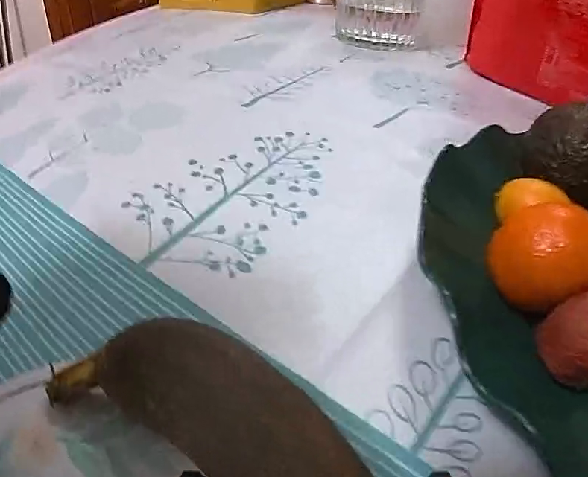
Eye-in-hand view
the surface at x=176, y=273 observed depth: 18 centimeters.
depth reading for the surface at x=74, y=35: 52 centimeters.
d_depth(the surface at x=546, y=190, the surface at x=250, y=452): 7 centimeters.
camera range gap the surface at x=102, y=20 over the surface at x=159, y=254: 102 centimeters.
